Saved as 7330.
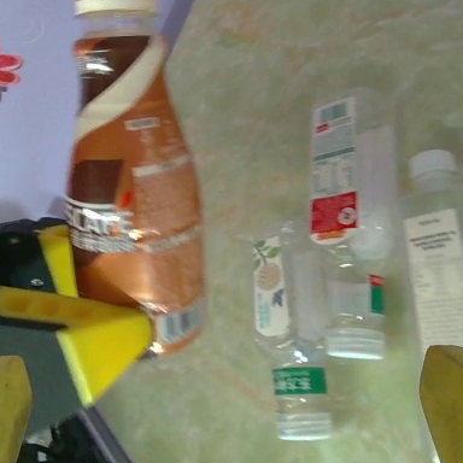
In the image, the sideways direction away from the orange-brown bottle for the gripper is right.
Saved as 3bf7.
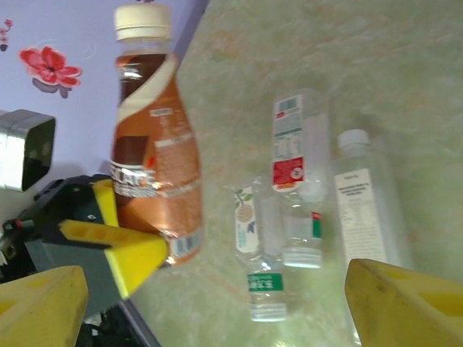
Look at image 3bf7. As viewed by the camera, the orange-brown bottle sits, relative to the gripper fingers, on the left.
